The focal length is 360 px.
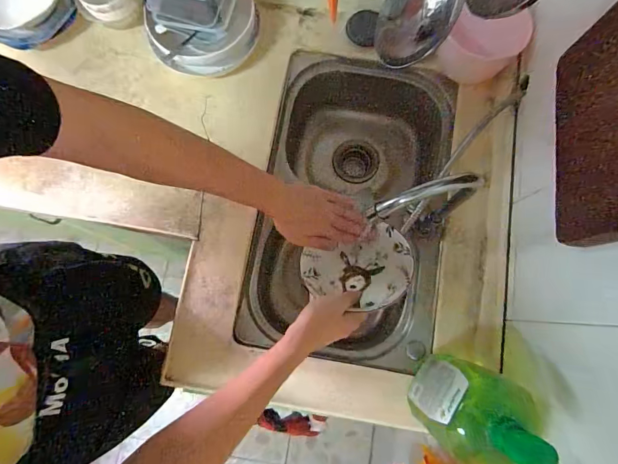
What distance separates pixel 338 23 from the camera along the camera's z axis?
0.757m

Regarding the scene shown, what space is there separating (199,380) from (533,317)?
544 millimetres

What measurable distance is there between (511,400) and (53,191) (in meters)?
0.839

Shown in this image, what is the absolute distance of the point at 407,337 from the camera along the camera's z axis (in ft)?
2.162

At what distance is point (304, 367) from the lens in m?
0.629

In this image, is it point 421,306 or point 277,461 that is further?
point 277,461

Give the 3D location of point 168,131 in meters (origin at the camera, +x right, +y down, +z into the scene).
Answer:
(-0.149, -0.107, 0.387)

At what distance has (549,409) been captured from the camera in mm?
462

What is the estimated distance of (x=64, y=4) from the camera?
28.66 inches

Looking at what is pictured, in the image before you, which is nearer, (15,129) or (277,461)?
(15,129)

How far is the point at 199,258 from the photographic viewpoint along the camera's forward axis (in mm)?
679

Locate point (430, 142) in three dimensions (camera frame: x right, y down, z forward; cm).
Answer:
(28.1, -20.7, 84.6)

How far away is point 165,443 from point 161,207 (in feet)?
1.419

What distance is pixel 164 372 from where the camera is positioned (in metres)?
0.629

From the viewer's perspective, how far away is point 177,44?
69.3 cm

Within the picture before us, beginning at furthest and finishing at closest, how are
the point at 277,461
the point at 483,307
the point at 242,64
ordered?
the point at 277,461 → the point at 242,64 → the point at 483,307

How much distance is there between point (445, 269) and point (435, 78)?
40.2 cm

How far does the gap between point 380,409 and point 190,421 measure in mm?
346

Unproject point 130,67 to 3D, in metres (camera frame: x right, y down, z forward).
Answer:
(-0.370, -0.341, 0.753)

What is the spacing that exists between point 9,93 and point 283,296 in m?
0.599

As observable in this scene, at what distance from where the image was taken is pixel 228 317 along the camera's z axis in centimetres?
65.7

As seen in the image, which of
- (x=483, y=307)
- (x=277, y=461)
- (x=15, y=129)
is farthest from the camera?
(x=277, y=461)

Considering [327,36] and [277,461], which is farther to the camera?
[277,461]
